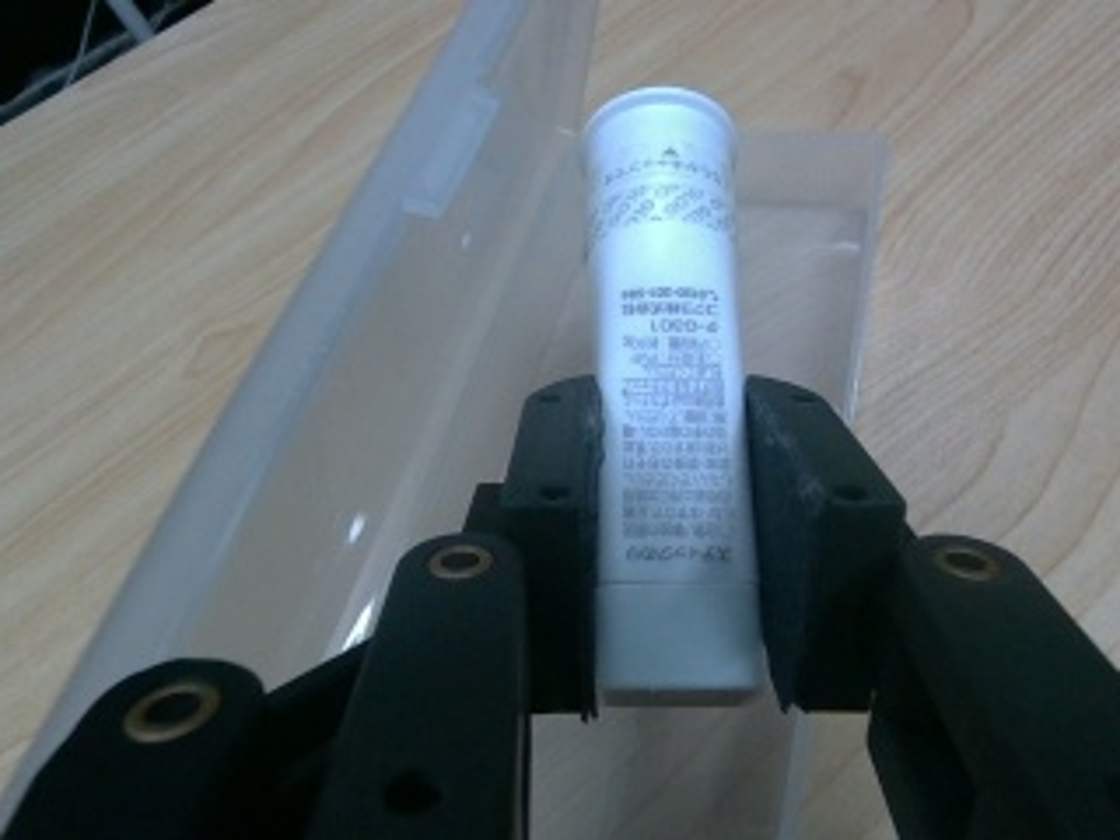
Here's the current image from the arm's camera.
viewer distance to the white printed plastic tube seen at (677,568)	0.09 meters
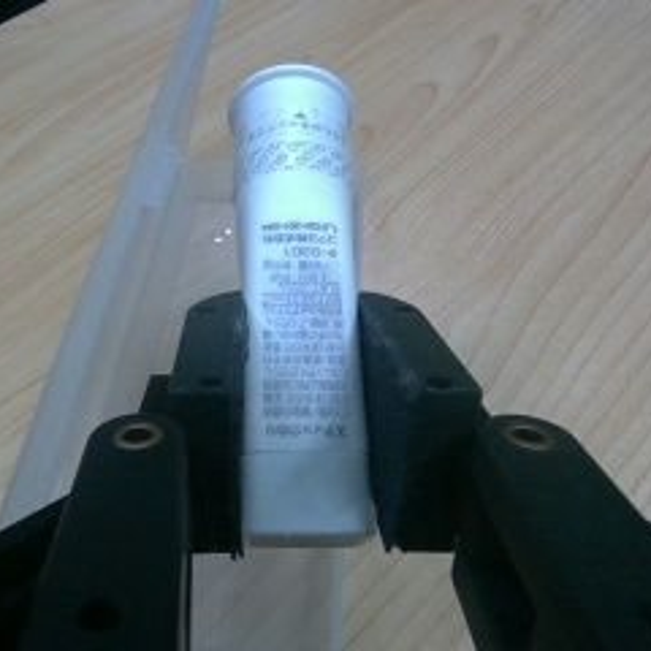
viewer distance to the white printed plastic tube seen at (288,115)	0.12 meters
